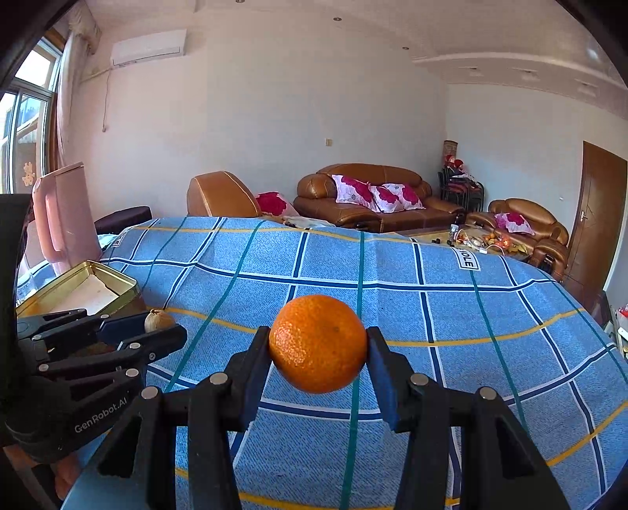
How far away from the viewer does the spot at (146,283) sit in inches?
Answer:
11.5
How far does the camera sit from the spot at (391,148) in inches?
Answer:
119.4
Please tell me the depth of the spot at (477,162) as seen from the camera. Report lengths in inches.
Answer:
121.6
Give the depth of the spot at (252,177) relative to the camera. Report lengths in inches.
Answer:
93.9
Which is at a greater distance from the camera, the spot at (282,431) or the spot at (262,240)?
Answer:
spot at (262,240)
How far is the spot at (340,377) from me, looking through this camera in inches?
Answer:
3.6
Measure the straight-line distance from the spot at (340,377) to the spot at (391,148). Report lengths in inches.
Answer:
142.0
